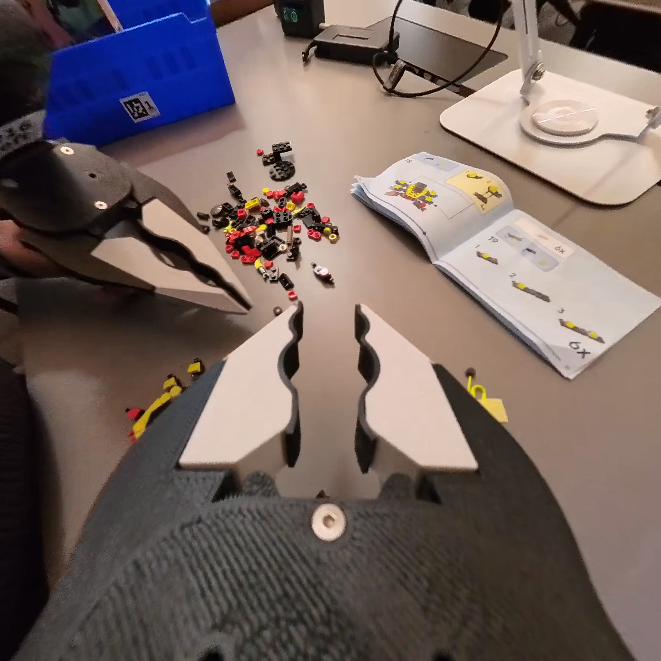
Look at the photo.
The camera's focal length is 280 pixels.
From the viewpoint of this shot, is the spot at 267,202 under 10 centimeters away? Answer in JSON.

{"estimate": false}

Tell me the distance from the viewpoint to the blue bin seen at 136,71. Measure in cm. Answer in JSON.

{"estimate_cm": 36.1}

Let me know the depth of the spot at 358,283. Measure in cm. Answer in JSON.

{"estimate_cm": 25.4}

Give me the range from the camera to the open instruction booklet seen at 501,243. Measure in cm. Answer in JSON.

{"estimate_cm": 24.7}

I want to know how far the spot at 534,23 is from the camera. Measure in cm. Answer in JSON.

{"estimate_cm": 27.8}

How far back from the lens is the spot at 216,410 in cm? Answer in JSON.

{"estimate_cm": 7.6}

How far are the open instruction booklet seen at 501,243 and the spot at 363,232 from each other in cm? Answer in JSON.

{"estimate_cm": 12.5}

What's the straight distance from the blue bin seen at 136,71 over to the spot at 175,394 in cm? Answer in JSON.

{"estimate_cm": 43.7}

